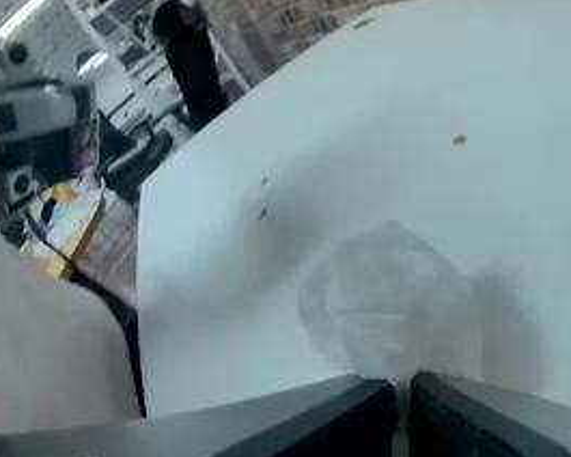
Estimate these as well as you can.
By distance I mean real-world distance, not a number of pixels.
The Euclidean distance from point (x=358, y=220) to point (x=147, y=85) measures 96.9 inches.
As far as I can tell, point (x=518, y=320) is 3.9 inches from the camera.
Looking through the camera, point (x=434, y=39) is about 12.4 inches away.
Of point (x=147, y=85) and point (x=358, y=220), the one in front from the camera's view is point (x=358, y=220).
